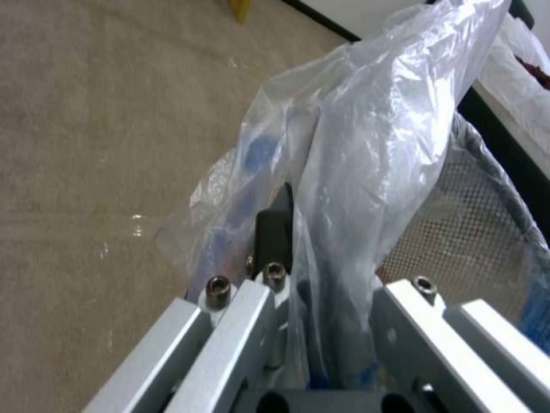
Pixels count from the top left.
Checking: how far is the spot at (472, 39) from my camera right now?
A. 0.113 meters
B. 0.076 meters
A.
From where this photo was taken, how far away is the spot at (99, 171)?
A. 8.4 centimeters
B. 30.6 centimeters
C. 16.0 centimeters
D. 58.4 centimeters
D.
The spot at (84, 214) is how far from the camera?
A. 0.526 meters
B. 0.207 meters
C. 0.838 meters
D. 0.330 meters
A.
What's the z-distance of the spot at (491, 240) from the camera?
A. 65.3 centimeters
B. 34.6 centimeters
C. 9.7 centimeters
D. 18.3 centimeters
D.
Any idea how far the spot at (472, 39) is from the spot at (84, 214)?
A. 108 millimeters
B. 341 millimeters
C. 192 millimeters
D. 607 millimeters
D.
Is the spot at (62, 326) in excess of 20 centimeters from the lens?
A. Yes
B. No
A.
